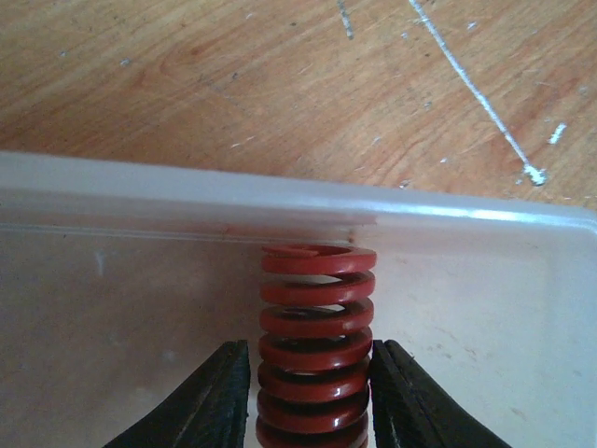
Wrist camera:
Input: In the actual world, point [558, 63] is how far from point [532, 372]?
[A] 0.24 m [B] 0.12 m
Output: B
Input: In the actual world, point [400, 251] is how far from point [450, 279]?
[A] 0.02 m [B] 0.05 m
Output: A
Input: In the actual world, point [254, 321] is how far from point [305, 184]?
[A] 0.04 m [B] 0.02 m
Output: A
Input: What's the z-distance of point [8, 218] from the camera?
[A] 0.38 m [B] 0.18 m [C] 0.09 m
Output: C
